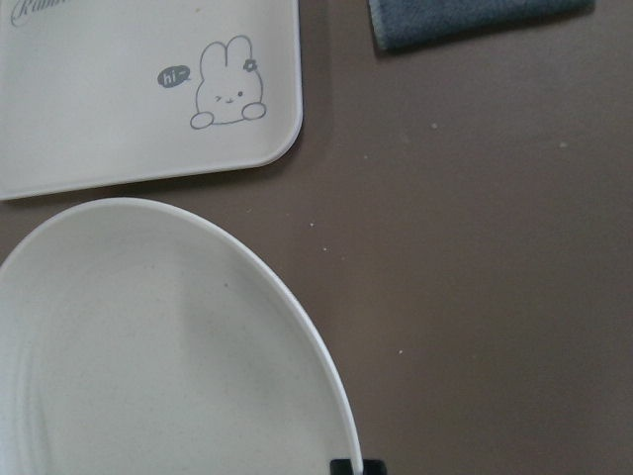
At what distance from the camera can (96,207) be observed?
177 mm

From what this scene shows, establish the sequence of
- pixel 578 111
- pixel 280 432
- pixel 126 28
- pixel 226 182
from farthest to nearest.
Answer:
pixel 126 28, pixel 226 182, pixel 578 111, pixel 280 432

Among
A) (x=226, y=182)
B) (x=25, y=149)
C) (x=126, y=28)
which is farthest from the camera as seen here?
(x=25, y=149)

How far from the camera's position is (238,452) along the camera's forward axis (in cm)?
18.2

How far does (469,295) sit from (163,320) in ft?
0.54

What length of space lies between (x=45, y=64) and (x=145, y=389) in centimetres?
32.7

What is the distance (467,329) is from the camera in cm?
25.7

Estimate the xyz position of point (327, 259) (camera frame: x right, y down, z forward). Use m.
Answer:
(0.006, 0.015, 0.288)

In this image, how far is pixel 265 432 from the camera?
179mm

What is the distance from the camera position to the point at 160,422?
0.19 metres

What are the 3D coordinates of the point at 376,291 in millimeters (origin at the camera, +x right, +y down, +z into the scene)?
(35, 33, 276)

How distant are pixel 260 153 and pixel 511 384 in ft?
0.68

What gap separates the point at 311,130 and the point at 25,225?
0.26 meters

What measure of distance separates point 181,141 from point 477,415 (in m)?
0.26

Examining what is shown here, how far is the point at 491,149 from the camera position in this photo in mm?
261

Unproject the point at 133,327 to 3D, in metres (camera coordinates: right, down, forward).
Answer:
(-0.077, 0.038, 0.191)

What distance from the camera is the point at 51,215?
0.37 metres

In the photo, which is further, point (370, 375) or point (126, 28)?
point (126, 28)

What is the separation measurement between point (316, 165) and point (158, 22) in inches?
6.96

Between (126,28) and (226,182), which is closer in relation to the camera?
(226,182)

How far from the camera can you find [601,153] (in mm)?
242

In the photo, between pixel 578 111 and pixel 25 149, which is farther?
pixel 25 149

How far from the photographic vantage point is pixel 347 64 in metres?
0.29
